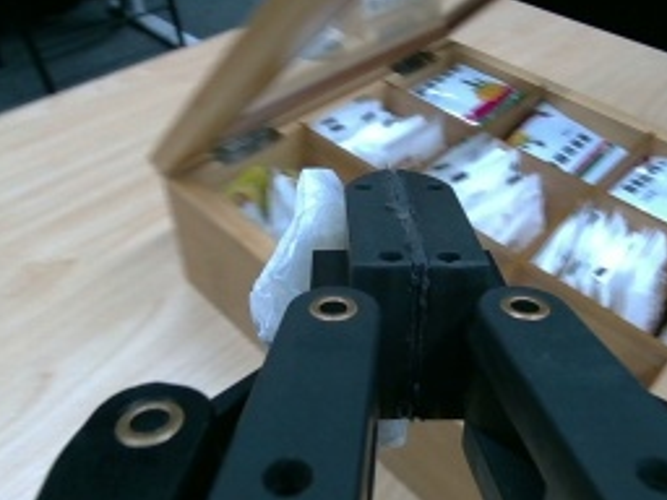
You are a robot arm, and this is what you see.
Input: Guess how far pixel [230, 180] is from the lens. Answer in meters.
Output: About 0.29m
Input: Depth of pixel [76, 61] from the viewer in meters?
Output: About 1.88m
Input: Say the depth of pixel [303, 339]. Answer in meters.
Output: About 0.07m
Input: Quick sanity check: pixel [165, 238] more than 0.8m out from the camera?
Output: No
